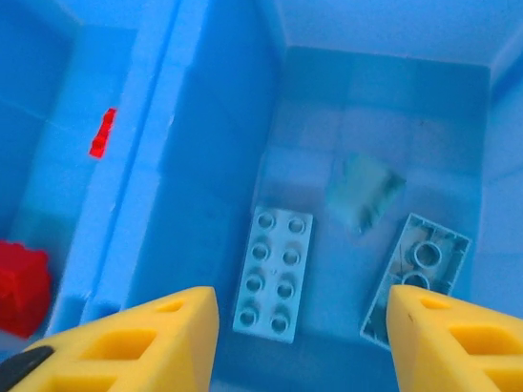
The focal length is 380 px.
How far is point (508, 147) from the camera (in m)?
0.181
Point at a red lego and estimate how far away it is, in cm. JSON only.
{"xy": [23, 281], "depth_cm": 20.4}
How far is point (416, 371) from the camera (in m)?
0.072
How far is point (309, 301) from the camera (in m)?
0.204
